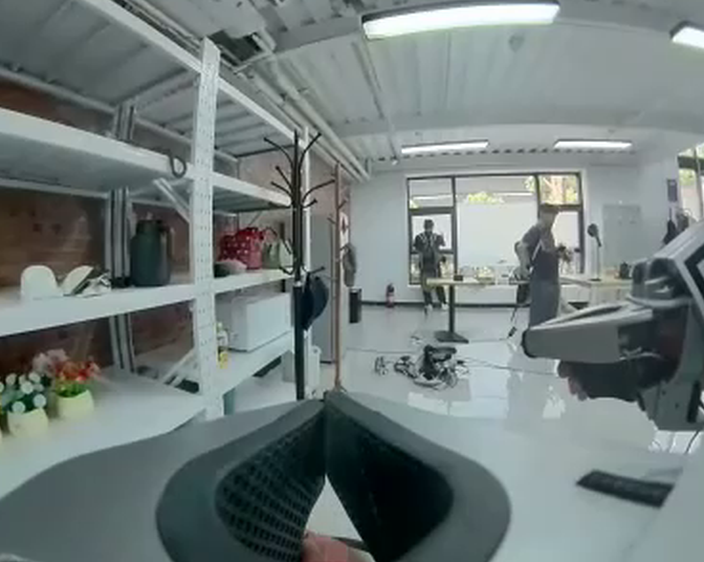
- Does the gap between the lens and the point at 226,272 exceed 2 meters?
Options: No | Yes
- No
- What distance separates the point at 222,186 from the camera?
Options: 0.52 meters | 0.36 meters | 0.73 meters | 1.03 meters
- 1.03 meters
- How far back from the lens is the point at 375,73?
Options: 5.01 meters | 2.40 meters
- 2.40 meters
- Based on this photo, what's the distance between the point at 222,186 and the point at 492,302?
Options: 5.39 meters | 2.52 meters
- 5.39 meters
- distance from camera to the point at 406,276?
Options: 16.23 meters | 3.07 meters | 9.31 meters | 5.35 meters
- 5.35 meters
- I want to know how far the point at 550,381 is from the camera.
Options: 2.26 meters | 1.16 meters
- 2.26 meters
- I want to know how far the point at 492,302 is from the camera.
Options: 5.30 meters | 3.17 meters | 8.86 meters | 1.89 meters
- 5.30 meters
- Please report the distance between the lens and the point at 467,85.
Options: 12.67 meters | 1.21 meters | 2.65 meters | 5.79 meters
- 2.65 meters
